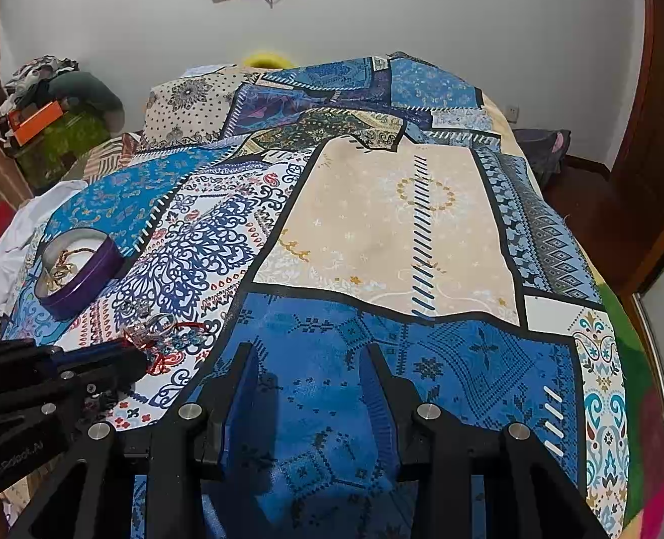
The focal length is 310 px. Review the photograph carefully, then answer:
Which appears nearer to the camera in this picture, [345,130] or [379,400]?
[379,400]

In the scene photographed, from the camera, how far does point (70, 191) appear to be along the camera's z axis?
0.73 meters

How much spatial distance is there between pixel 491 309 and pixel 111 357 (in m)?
0.21

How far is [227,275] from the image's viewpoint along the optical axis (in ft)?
0.61

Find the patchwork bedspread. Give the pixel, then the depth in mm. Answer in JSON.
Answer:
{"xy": [390, 225], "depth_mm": 233}

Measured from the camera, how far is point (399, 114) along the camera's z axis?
51.2cm

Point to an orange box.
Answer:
[35,120]

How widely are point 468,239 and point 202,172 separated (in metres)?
0.29

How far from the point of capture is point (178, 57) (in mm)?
1130

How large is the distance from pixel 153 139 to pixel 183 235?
50.2 cm

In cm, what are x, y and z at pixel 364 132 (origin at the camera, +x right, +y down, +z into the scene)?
(4.1, -16.0, 34.0)

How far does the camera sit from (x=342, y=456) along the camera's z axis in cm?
9.7

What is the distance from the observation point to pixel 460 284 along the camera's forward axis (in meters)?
0.18

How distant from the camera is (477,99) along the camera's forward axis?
54.4 centimetres

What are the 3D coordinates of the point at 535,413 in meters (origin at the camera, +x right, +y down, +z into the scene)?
(0.104, 0.070, 0.119)

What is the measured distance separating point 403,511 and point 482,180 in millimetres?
287

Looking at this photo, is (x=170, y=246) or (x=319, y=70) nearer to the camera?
(x=170, y=246)

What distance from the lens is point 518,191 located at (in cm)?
26.0
